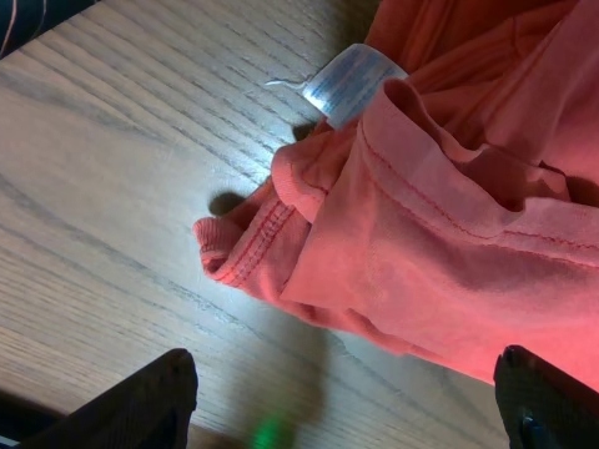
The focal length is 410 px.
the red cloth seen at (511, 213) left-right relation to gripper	Right.
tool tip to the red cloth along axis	3.1cm.
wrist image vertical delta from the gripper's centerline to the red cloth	Up: 2.6cm.
